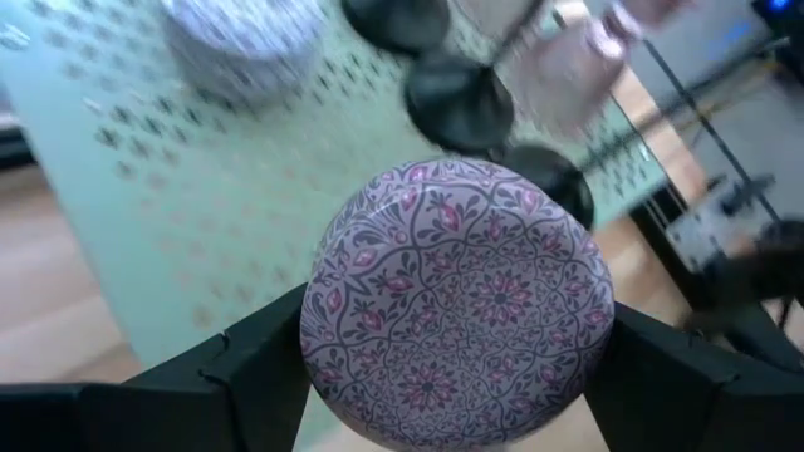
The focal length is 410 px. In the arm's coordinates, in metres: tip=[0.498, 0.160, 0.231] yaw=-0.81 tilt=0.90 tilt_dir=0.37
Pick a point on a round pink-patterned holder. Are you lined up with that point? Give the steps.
Round pink-patterned holder: pixel (459, 301)
Where the gripper would land if lowered straight down: (443, 300)
Error right in the image ≈ -0.012 m, ignoring height (the point only appears right of the landing spot because of the viewpoint)
Error up in the image ≈ -0.009 m
Image right, in the arm's axes = (cos(yaw), sin(yaw)) = (cos(-0.81), sin(-0.81)) = (0.689, -0.724)
Image up, in the arm's axes = (-sin(yaw), cos(yaw)) = (0.724, 0.689)
Move = error right * image right + error up * image up = -0.012 * (0.689, -0.724) + (-0.009) * (0.724, 0.689) = (-0.015, 0.002) m
Target = tip + move = (0.498, 0.160) + (-0.015, 0.002) = (0.483, 0.162) m
Length of the move = sqrt((-0.015)^2 + 0.002^2) = 0.015 m
Lined up (within 0.02 m)? 0.015 < 0.02, so yes
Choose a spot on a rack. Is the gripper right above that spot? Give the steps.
Rack: pixel (150, 215)
Where the gripper would land if lowered straight down: (443, 300)
Error right in the image ≈ -0.086 m
Error up in the image ≈ 0.043 m
Image right, in the arm's axes = (cos(yaw), sin(yaw)) = (cos(-0.81), sin(-0.81)) = (0.689, -0.724)
Image up, in the arm's axes = (-sin(yaw), cos(yaw)) = (0.724, 0.689)
Move = error right * image right + error up * image up = -0.086 * (0.689, -0.724) + 0.043 * (0.724, 0.689) = (-0.028, 0.092) m
Target = tip + move = (0.498, 0.160) + (-0.028, 0.092) = (0.470, 0.252) m
Length of the move = sqrt((-0.028)^2 + 0.092^2) = 0.096 m
Lined up (within 0.02 m)? 0.096 >= 0.02, so no
